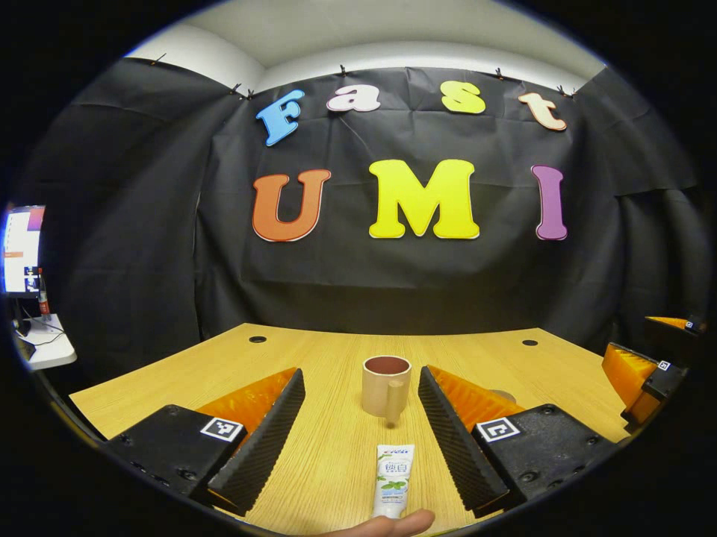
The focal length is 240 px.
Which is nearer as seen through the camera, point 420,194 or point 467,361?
point 467,361

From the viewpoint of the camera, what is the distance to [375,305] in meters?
0.709

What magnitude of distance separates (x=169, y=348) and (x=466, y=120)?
146.6 centimetres

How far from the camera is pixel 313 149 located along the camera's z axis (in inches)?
30.63

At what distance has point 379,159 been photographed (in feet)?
2.376

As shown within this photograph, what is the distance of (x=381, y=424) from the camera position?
27.7 cm

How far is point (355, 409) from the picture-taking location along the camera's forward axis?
31.8 centimetres

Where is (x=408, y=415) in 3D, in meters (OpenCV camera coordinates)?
(0.075, 0.254, 0.293)

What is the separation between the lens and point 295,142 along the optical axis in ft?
2.593

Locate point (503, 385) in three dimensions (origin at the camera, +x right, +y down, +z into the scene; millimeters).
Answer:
(277, 253, 343)

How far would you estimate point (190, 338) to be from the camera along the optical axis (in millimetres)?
725

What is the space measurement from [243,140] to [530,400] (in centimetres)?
129.4

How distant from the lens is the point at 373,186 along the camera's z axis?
0.725m

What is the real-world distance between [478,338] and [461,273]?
23.0 cm

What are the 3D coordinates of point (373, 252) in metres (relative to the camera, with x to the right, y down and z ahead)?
(0.046, -0.055, 0.714)

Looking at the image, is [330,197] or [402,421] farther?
[330,197]

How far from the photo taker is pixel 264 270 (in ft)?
2.497

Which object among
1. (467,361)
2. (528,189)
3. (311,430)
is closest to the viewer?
(311,430)

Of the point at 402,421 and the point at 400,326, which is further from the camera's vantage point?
the point at 400,326

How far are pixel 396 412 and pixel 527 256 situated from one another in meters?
0.672

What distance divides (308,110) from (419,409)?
117.6 cm

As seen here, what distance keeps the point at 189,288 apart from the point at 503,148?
1.317m

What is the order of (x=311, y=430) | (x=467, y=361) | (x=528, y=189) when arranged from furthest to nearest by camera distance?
(x=528, y=189) > (x=467, y=361) > (x=311, y=430)
